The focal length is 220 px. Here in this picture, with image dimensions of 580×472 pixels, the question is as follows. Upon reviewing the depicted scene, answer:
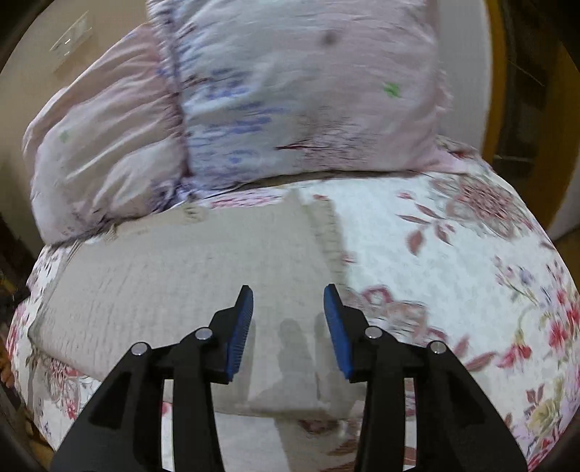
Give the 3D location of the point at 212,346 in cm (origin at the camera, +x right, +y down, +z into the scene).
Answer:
(-2.9, 4.1, 7.3)

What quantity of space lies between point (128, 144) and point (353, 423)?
425mm

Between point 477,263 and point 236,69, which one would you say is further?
point 236,69

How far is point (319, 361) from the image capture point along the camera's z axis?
0.128 meters

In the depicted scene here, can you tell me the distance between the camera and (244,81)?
0.747 feet

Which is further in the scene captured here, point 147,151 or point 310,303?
point 147,151

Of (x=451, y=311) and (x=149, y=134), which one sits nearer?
(x=451, y=311)

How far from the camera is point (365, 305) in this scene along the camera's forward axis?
0.172 meters

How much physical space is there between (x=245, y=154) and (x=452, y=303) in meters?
0.301

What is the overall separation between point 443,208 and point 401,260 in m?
0.117

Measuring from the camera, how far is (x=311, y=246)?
201 millimetres

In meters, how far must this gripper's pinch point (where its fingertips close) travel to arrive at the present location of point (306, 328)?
0.034

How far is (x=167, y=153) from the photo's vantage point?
0.952 ft

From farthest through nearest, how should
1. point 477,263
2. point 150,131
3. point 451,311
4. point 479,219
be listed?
point 150,131, point 479,219, point 477,263, point 451,311

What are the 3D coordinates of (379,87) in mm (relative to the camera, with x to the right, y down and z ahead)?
(113, -186, 216)

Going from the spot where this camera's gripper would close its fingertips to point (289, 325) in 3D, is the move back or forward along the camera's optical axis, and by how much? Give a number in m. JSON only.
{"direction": "forward", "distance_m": 0.021}

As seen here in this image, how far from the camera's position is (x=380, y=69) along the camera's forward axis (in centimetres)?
20.1

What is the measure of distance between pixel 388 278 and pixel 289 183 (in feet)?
0.651

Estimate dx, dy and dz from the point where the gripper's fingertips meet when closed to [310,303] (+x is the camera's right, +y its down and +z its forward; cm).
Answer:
(1.5, 1.3, 3.1)

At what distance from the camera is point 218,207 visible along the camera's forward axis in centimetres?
29.6

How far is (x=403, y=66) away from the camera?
19.6 centimetres

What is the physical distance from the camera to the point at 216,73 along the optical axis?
224 millimetres

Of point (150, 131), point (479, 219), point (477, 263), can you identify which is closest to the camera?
point (477, 263)

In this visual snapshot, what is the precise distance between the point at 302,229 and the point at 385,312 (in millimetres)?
111

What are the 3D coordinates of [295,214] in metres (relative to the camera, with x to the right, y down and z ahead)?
(0.007, -0.024, 0.239)

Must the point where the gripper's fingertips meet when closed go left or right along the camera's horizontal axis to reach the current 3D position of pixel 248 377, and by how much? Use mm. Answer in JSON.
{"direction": "left", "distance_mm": 28}

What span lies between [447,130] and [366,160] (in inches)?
10.91
